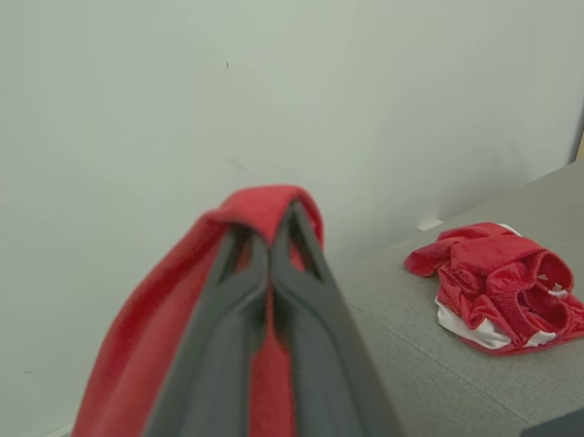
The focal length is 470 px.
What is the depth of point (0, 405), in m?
0.657
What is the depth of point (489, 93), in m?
1.186
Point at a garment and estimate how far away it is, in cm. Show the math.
Location: (507, 305)
Endpoints: (462, 227), (537, 349)
Size in pixels = √((537 − 462)² + (349 − 227)²) = 143 px
Actual size ≈ 16.4 cm
Depth = focal length × actual size / size in pixels = 470 × 16.4 / 143 = 53.9 cm
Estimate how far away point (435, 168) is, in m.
1.144
